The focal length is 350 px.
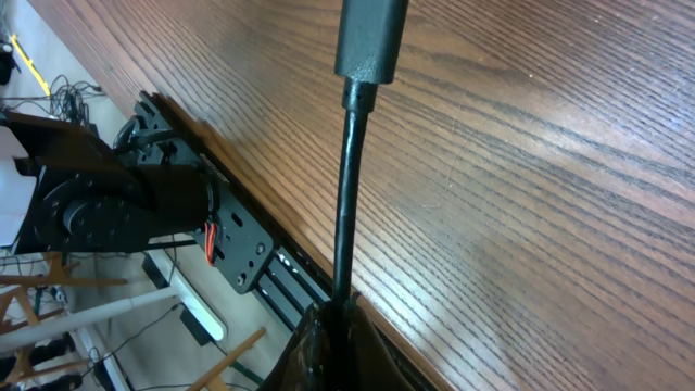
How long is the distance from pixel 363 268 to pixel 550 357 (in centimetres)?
13.7

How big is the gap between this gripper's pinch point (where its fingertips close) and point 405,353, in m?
0.198

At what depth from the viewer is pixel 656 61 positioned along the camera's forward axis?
0.186m

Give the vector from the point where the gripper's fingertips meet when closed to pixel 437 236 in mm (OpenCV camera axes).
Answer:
(66, -5, 155)

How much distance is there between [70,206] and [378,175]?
0.654 feet

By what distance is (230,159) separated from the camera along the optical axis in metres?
0.350

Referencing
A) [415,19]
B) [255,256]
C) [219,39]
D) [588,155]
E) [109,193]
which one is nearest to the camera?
[588,155]

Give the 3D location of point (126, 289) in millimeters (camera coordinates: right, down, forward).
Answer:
(-1243, 545, 1994)

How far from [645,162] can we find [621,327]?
0.094 metres

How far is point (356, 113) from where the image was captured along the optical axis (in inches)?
3.12

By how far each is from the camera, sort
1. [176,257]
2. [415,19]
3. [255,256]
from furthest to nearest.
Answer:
[176,257] > [255,256] > [415,19]

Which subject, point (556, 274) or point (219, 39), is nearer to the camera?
point (556, 274)

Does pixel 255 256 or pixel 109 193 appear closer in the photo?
pixel 109 193

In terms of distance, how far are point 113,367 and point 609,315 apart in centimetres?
259.1

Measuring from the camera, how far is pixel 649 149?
0.189 metres

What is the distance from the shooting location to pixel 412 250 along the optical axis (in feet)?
0.852

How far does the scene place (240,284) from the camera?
1.036 feet

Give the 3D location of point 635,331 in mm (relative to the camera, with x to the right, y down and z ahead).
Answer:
(164, 78, 196)

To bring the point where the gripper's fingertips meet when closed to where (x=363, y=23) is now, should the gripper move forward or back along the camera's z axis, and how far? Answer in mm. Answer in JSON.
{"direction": "back", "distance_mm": 21}

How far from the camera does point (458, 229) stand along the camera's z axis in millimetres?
242

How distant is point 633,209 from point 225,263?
306mm

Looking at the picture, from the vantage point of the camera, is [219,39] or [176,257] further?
[176,257]

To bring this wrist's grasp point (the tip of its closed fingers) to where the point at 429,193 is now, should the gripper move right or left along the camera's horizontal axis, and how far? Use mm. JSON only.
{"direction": "right", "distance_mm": 61}

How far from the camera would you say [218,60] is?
1.150ft

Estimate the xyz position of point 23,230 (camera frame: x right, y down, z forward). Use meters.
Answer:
(-0.177, 0.020, 0.193)

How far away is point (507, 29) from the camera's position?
8.65 inches
